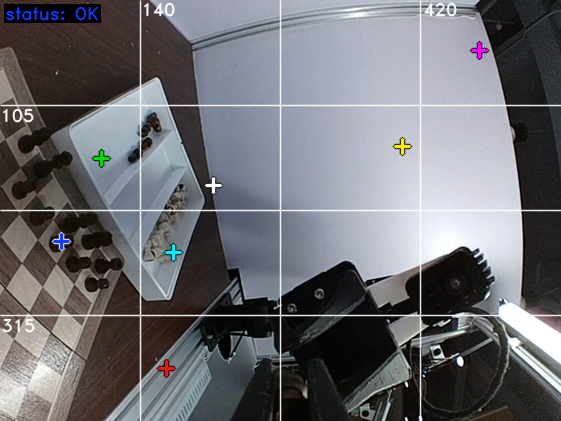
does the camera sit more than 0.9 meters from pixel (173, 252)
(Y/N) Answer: N
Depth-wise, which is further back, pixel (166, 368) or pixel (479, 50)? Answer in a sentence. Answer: It would be pixel (479, 50).
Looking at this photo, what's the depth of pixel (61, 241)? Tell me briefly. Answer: Roughly 0.216 meters from the viewpoint.
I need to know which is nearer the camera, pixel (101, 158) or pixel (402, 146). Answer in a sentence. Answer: Pixel (101, 158) is the nearer one.
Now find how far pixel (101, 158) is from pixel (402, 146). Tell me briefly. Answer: ~0.732 meters
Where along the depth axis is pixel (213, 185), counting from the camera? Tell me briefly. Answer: Depth: 0.839 meters.
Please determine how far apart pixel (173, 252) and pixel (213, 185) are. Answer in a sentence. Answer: The distance is about 0.403 meters.
